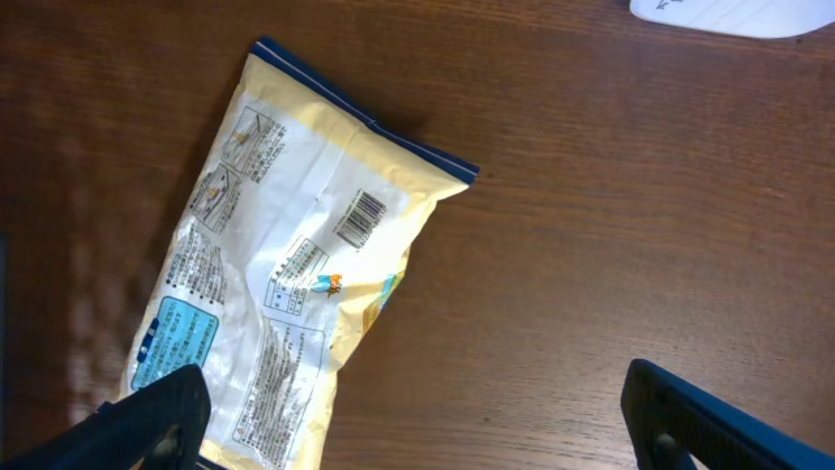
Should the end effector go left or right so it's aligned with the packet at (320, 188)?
Left
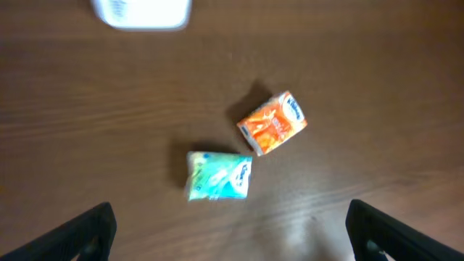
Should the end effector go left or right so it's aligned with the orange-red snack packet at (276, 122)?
Right
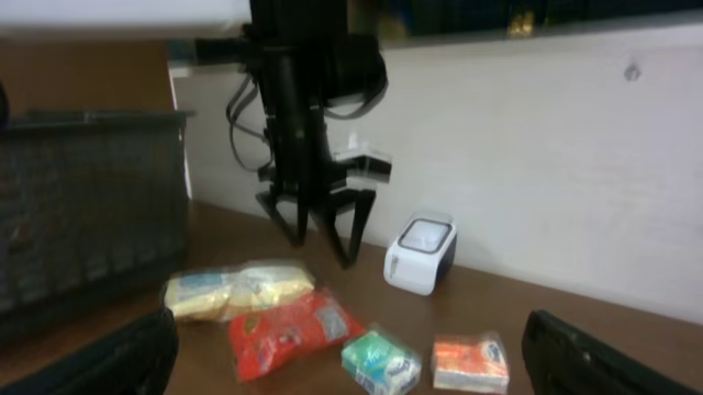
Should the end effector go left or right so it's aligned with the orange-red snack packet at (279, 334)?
Left
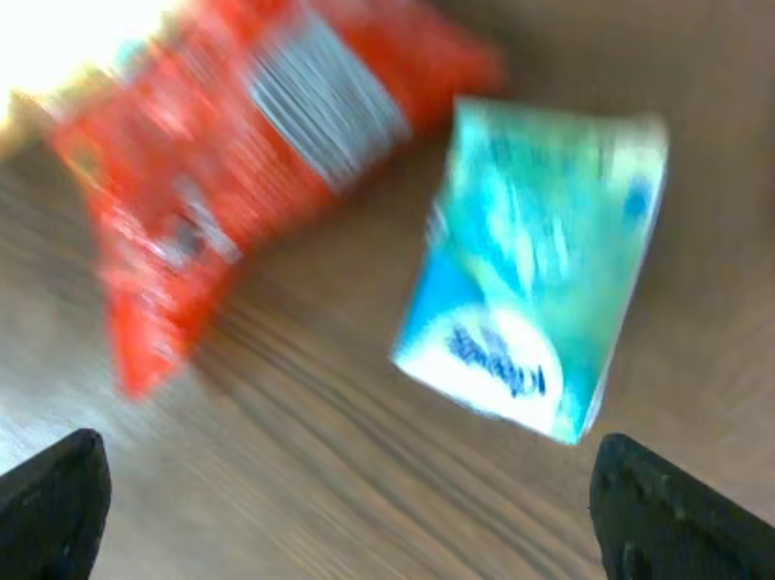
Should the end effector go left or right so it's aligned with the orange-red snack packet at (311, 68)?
Left
